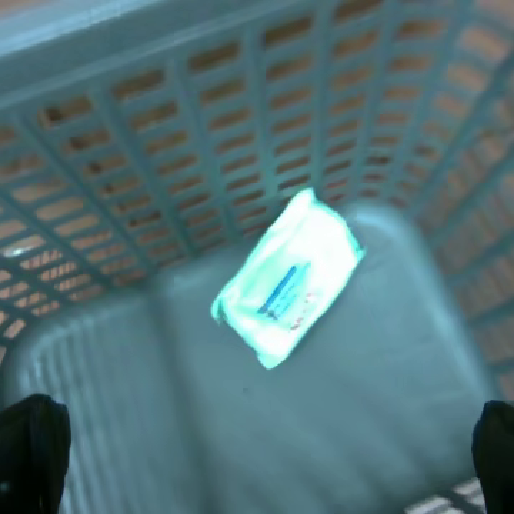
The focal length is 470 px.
> Estimate the straight-line distance from the gripper tips to the pale green wipes pack. Answer in centimetres. Round it.
The fingertips are 25 centimeters from the pale green wipes pack.
